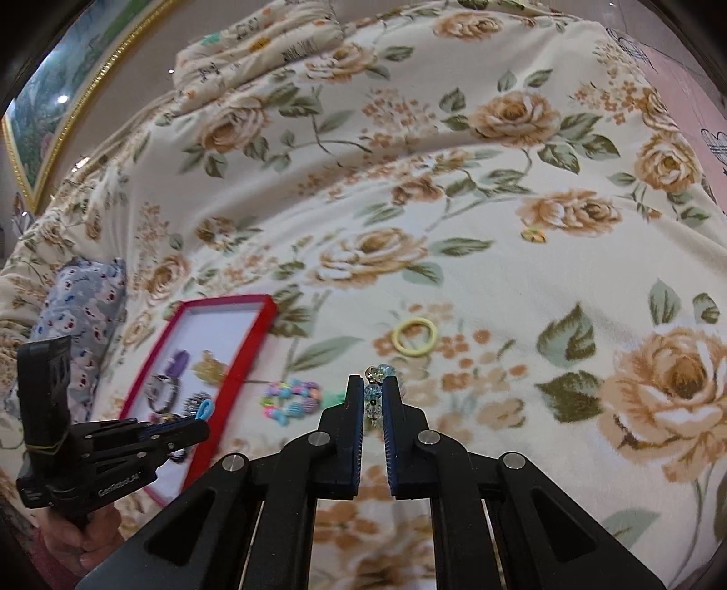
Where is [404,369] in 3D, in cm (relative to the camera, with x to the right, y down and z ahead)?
(2.8, 4.5, 21.6)

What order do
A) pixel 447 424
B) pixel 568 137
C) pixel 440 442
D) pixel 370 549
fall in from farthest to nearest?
pixel 568 137, pixel 447 424, pixel 370 549, pixel 440 442

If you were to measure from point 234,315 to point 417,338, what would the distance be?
10.16 inches

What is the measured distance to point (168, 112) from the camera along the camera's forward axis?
0.398m

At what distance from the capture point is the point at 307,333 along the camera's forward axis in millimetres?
287

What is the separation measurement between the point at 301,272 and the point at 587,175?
47.2 cm

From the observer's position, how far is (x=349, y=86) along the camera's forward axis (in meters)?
0.393

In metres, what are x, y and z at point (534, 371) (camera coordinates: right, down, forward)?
(0.116, 0.042, 0.168)

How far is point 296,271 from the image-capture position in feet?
1.206

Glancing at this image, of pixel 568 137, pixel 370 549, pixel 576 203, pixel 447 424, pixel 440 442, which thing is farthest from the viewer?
pixel 568 137

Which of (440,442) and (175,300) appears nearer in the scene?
(440,442)

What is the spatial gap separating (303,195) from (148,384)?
427 millimetres

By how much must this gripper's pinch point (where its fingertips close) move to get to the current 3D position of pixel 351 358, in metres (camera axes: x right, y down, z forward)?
(-0.016, 0.004, 0.113)

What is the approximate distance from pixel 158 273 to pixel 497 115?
2.633ft

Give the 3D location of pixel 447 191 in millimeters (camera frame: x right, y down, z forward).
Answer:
(116, -177, 372)

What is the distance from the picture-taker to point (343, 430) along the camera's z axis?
0.087m

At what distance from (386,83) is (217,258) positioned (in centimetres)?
47.8

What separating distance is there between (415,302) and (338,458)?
0.196 metres

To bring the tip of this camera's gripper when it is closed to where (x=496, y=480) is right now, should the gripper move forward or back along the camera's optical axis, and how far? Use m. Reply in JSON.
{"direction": "back", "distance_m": 0.067}

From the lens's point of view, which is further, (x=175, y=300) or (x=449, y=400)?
(x=175, y=300)

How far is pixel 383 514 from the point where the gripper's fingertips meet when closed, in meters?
0.087

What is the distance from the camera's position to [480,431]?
0.158 meters

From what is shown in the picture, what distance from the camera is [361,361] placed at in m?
0.236

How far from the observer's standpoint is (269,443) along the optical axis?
0.205 metres

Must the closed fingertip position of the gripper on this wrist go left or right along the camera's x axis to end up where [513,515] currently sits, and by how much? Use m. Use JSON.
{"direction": "right", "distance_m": 0.034}

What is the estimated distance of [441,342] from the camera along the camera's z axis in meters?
0.218

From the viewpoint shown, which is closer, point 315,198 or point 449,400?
point 449,400
